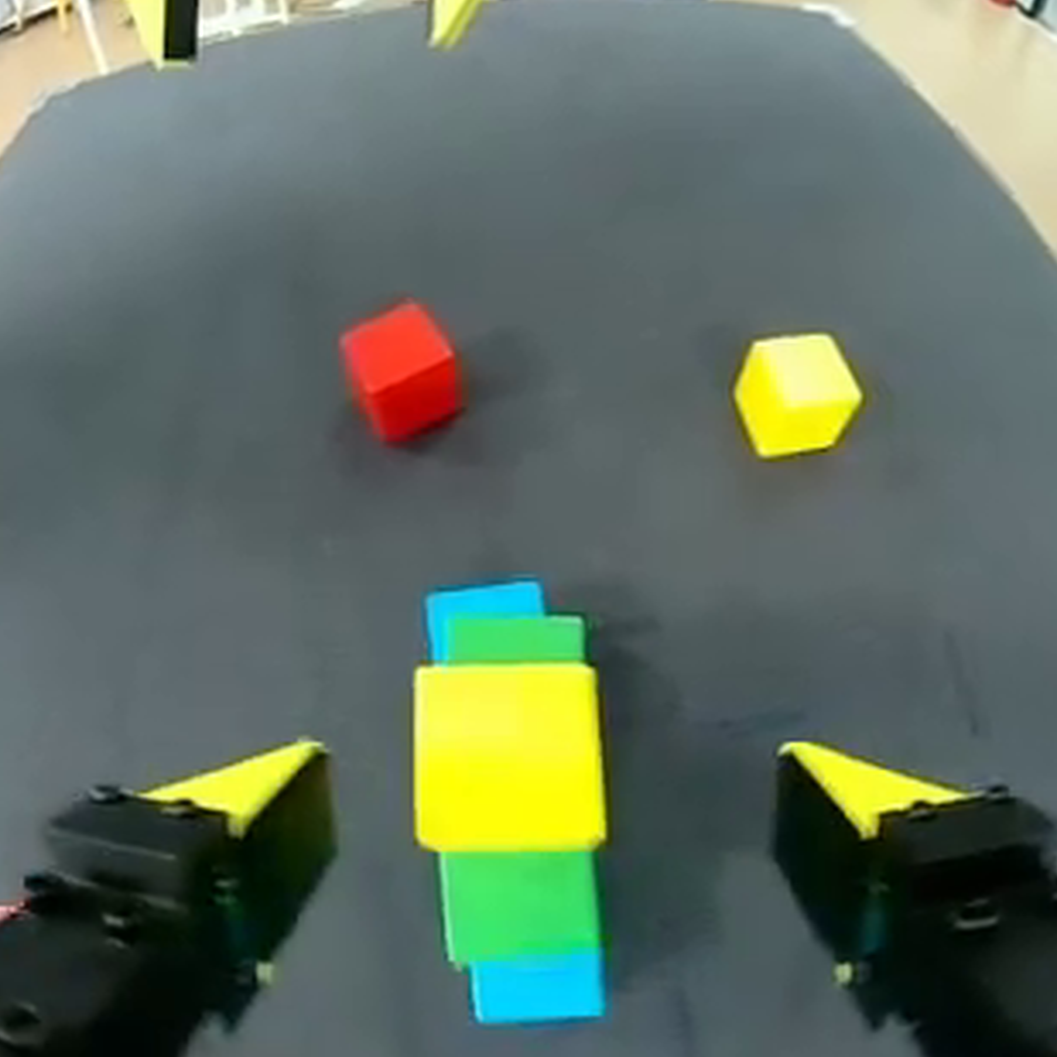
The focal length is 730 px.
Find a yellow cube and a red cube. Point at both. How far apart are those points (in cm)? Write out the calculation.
Yellow cube: at (798, 395), depth ≈ 23.1 cm
Red cube: at (401, 367), depth ≈ 22.8 cm
Gap across the image ≈ 13.1 cm
Depth gap = 23.1 − 22.8 = 0.3 cm
Distance = √(gap across the image² + depth gap²) = √(13.1² + 0.3²) = 13.1 cm
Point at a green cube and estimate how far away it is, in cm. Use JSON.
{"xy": [507, 901], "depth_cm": 12.5}
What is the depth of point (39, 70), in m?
2.117
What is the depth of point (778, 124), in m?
0.374
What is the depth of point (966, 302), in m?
0.305
